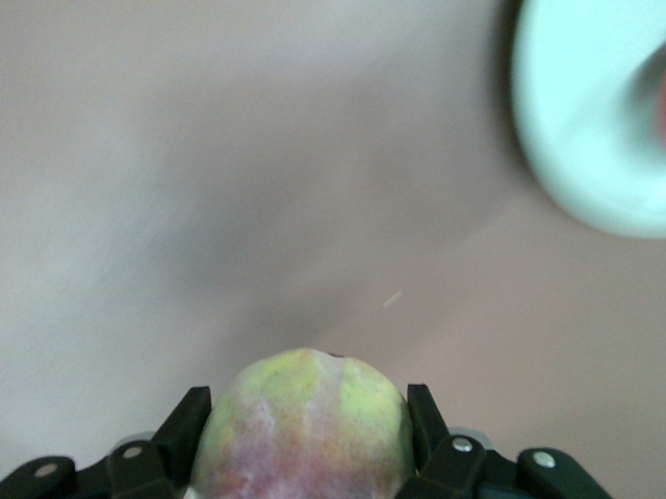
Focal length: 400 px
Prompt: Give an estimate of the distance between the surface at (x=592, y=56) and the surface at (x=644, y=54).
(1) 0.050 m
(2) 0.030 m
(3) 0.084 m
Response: 2

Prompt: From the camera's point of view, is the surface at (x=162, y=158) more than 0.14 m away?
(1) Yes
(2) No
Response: 1

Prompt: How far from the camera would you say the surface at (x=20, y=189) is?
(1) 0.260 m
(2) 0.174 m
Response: 1

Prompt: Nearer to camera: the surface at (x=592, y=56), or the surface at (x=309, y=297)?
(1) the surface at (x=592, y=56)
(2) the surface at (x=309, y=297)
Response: 1

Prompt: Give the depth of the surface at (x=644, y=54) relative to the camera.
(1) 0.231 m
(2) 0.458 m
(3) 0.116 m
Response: 1

